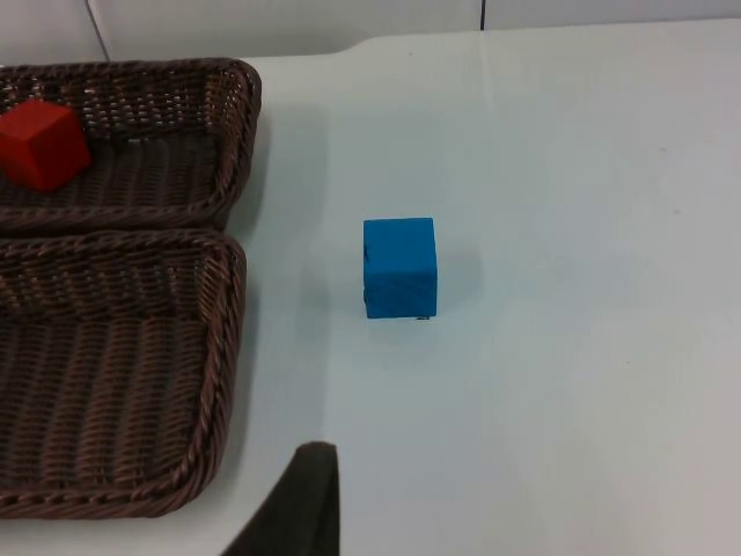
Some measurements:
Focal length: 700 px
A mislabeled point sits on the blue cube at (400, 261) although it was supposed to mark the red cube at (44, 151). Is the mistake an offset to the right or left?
right
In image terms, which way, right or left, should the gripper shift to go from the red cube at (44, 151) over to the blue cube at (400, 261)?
right
